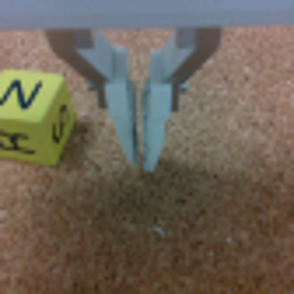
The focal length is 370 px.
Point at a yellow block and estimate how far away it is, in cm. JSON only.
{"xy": [36, 117], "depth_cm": 17.2}
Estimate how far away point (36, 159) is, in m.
0.193
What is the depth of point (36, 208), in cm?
17.9
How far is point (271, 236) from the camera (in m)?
0.169
